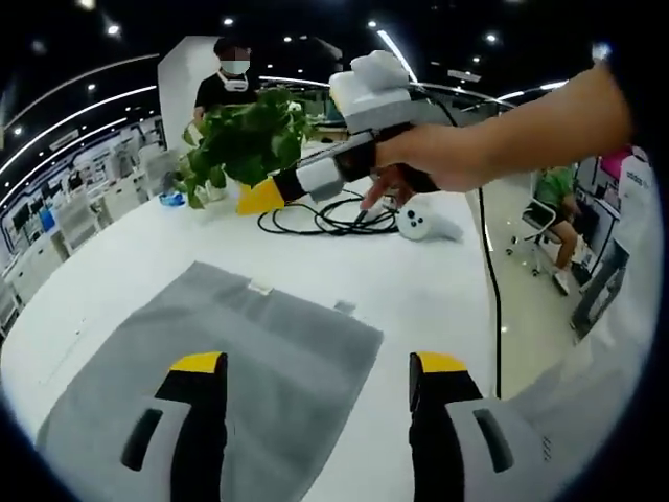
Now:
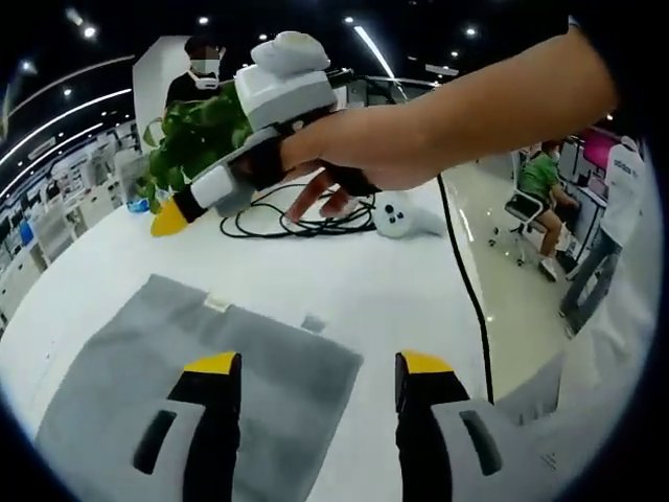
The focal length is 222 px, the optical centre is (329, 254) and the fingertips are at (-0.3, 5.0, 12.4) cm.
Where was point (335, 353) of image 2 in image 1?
[362, 330]
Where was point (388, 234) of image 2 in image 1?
[409, 237]
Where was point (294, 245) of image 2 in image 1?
[327, 242]
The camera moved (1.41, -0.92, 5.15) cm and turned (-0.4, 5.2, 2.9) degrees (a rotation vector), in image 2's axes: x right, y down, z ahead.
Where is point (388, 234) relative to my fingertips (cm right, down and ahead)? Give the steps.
Same point in image 1: (409, 237)
Lens distortion: small
Corrected for the turn = (409, 237) rotated by (0.4, -5.2, -2.9) degrees = (386, 233)
Shift in x = 386 - 388 = -2 px, too small to triangulate
Depth ≈ 35.5 cm
Right of the camera ≈ 9.7 cm
Down from the camera ≈ -3.3 cm
Offset = (right, down, depth) - fingertips = (9.7, -3.3, 35.5) - (-0.3, 5.0, 12.4) = (10.0, -8.3, 23.1) cm
Between the fingers? no
